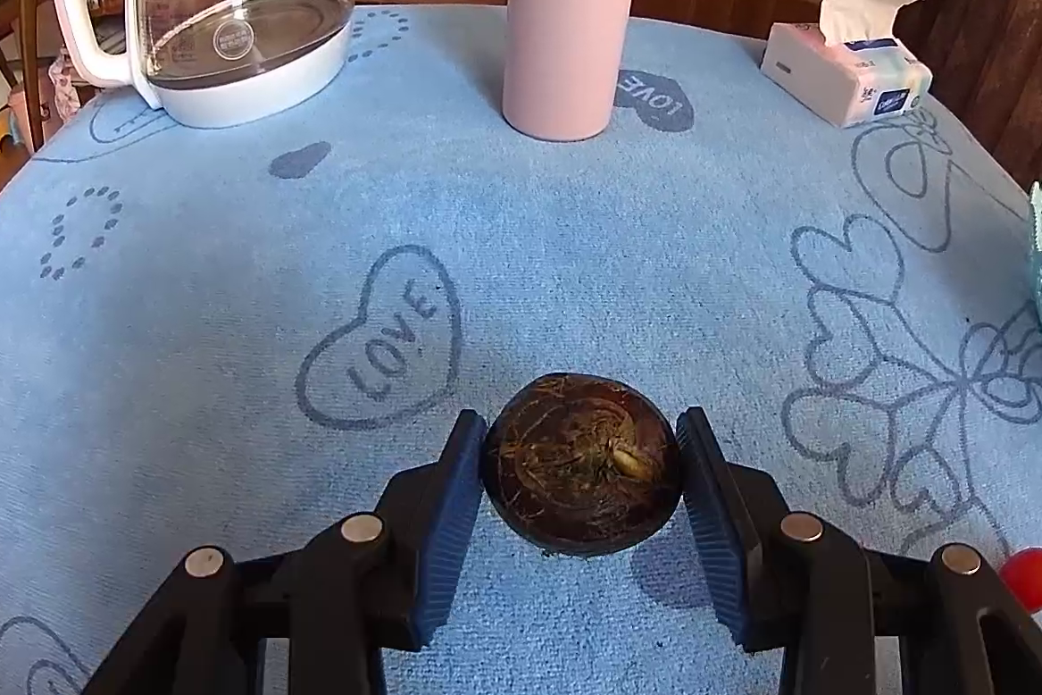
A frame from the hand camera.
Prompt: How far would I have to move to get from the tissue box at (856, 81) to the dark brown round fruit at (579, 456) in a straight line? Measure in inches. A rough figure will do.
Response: About 14 in

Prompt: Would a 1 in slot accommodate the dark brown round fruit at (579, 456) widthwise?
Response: No

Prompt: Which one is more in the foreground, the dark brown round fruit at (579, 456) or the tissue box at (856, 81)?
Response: The dark brown round fruit

